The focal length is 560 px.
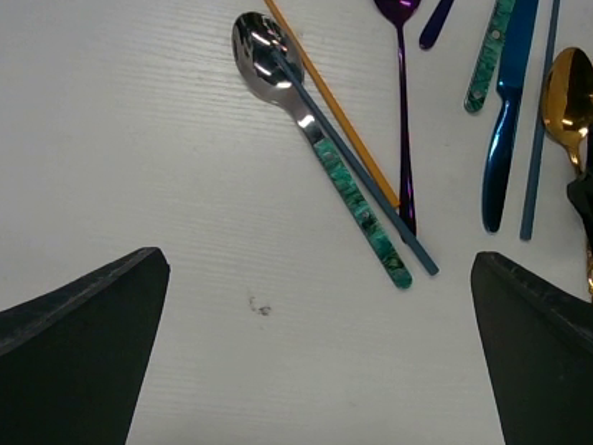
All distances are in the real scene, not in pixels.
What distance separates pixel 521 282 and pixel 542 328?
1.7 cm

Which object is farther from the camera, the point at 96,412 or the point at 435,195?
the point at 435,195

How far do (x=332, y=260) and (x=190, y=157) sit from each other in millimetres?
118

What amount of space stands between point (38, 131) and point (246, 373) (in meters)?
0.213

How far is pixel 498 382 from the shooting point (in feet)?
0.415

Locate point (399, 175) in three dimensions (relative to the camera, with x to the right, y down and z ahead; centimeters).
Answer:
(7.1, -3.2, 38.1)

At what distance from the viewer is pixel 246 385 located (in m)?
0.378

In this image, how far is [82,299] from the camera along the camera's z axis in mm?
109

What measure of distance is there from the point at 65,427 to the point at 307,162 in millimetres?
294

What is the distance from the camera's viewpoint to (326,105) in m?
0.384

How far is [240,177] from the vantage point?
38.2 cm

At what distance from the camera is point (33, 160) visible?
38.4 cm

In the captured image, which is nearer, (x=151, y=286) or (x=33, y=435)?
(x=33, y=435)

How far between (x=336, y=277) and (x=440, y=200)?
0.291ft

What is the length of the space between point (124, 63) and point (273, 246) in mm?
160

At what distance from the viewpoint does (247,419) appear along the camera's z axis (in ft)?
1.240

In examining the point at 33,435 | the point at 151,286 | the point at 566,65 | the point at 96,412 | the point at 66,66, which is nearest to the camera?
the point at 33,435

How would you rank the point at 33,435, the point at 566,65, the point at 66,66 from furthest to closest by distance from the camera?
the point at 66,66, the point at 566,65, the point at 33,435

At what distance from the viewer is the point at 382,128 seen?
0.383m

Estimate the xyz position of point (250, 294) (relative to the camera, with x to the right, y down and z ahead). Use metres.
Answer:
(-0.030, 0.048, 0.380)

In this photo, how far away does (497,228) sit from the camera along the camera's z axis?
1.244 feet

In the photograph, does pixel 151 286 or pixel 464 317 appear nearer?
pixel 151 286

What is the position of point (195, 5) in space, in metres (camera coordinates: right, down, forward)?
(-0.069, -0.150, 0.386)
